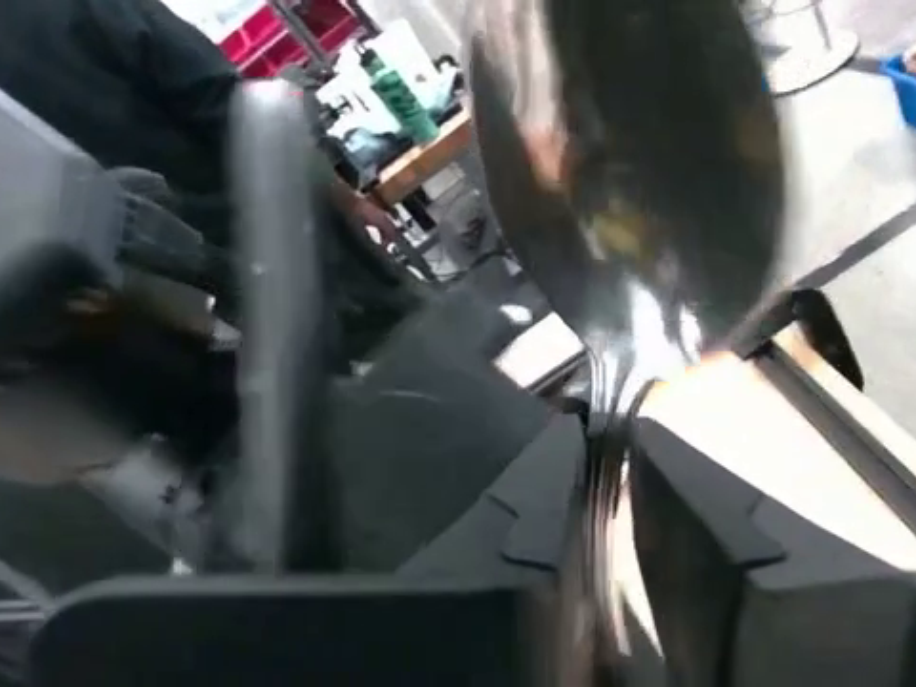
Estimate how far the spoon at <624, 174> sits to the left or right of the gripper tips. (in mm) Format: JSON Use signs: + is right.
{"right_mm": 2}

How far forward until the jaws are level with the spoon at <624, 174>? (in mm) Format: JSON
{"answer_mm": 5}

Per the end effector's camera, does it need to go up or down to point at the spoon at <624, 174>? Format: JSON
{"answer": "up"}

